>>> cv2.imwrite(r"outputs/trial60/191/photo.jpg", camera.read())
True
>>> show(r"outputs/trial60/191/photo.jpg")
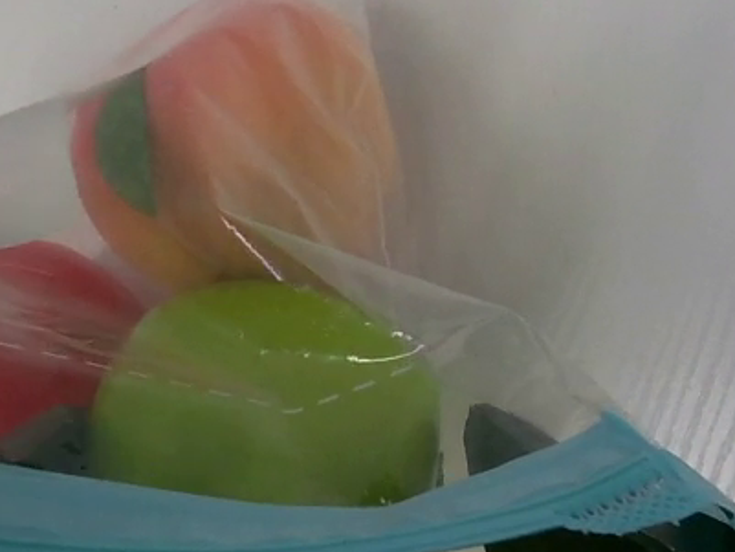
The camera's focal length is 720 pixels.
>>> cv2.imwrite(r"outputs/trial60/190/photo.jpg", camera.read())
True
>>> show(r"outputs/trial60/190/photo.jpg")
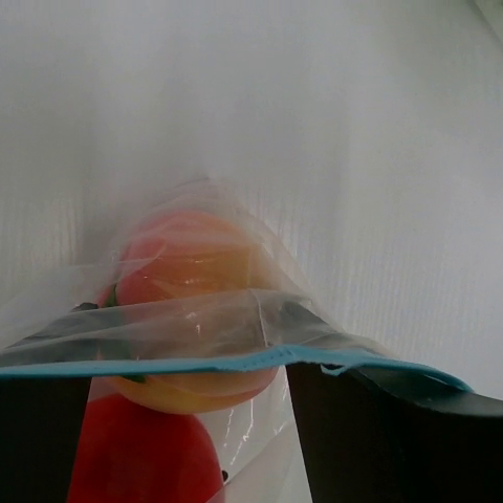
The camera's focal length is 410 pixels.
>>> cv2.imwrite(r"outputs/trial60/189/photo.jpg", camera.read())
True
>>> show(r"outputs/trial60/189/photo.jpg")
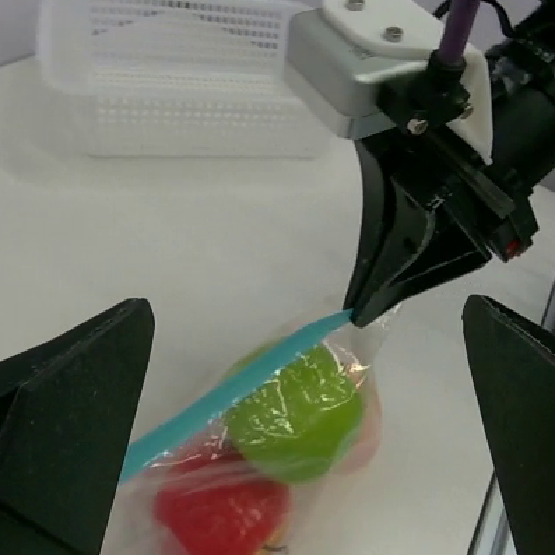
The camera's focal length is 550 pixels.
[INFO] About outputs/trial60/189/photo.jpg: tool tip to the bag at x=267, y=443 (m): 0.163
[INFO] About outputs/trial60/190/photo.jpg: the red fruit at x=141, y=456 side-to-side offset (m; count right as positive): -0.018
